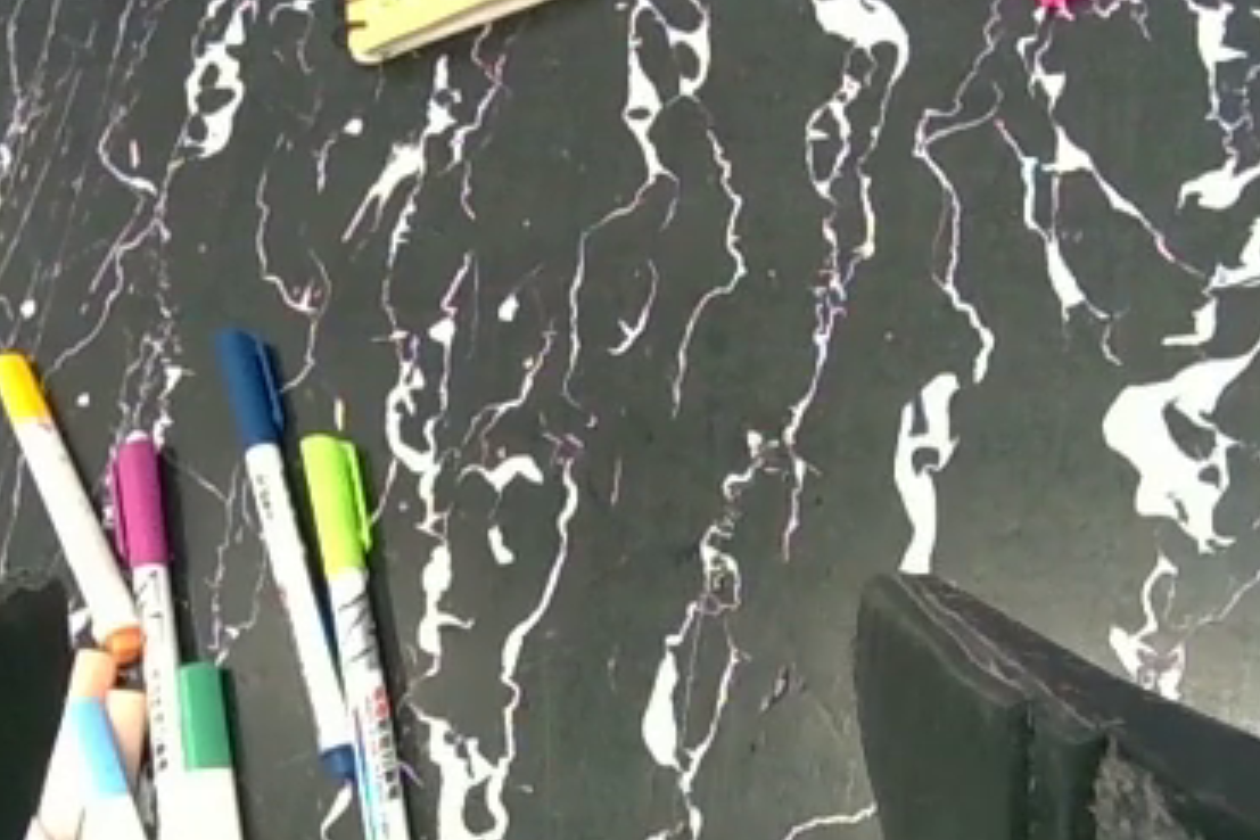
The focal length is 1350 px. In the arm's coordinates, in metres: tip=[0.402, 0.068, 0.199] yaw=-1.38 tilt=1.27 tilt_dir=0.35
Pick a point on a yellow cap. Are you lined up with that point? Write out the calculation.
Yellow cap: pixel (329, 462)
Spot straight below the gripper: (846, 766)
Offset right in the picture ≈ -0.135 m
Offset up in the picture ≈ 0.090 m
Picture right, in the arm's axes = (cos(yaw), sin(yaw)) = (cos(-1.38), sin(-1.38)) = (0.190, -0.982)
Picture up, in the arm's axes = (-sin(yaw), cos(yaw)) = (0.982, 0.190)
Move = offset right × picture right + offset up × picture up = -0.135 × (0.190, -0.982) + 0.090 × (0.982, 0.190) = (0.063, 0.150) m
Goal = tip + move = (0.402, 0.068) + (0.063, 0.150) = (0.465, 0.218) m
Length of the move = √(0.063² + 0.150²) = 0.163 m
Lined up (within 0.02 m)? 0.163 ≥ 0.02, so no
